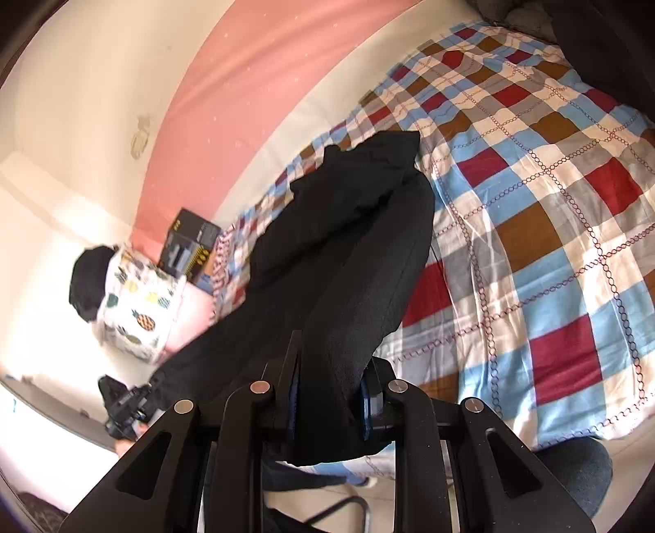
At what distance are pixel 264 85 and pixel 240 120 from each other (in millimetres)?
173

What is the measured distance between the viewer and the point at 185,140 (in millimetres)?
843

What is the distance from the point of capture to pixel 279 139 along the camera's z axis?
34.22 inches

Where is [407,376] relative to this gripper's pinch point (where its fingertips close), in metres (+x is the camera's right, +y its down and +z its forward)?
(0.094, 0.078, 0.135)

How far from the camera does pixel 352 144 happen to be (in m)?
0.659

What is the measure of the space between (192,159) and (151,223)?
573 mm

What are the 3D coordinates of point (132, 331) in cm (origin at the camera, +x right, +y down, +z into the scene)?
(-83.8, 24.2, 84.9)

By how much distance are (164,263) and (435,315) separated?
1.443 m

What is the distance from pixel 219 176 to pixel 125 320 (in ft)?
2.519

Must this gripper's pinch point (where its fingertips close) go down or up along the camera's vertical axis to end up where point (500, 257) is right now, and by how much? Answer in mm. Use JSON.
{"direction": "up", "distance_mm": 57}

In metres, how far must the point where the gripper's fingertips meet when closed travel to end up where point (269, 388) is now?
0.056

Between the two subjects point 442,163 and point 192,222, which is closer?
point 442,163

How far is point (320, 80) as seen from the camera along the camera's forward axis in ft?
2.205

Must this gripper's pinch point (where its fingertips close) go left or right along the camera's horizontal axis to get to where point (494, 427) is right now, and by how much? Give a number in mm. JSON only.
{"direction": "right", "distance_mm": 50}

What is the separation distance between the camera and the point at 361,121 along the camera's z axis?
2.205 ft

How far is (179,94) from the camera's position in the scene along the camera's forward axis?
2.193ft

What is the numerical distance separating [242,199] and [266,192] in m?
0.181

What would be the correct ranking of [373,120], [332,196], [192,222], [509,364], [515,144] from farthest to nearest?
[192,222] → [373,120] → [332,196] → [515,144] → [509,364]

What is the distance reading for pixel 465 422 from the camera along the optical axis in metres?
0.059

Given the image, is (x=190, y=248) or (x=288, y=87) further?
(x=190, y=248)

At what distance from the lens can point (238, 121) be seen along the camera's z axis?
0.800 meters

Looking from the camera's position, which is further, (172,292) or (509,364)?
(172,292)

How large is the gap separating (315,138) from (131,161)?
92.8cm

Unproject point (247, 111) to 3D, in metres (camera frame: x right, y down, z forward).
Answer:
(-0.291, -0.616, 0.767)

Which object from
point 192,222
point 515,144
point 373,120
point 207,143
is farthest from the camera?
point 192,222

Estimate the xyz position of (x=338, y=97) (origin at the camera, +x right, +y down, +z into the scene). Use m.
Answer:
(0.047, -0.623, 0.724)

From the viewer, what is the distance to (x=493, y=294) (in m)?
0.227
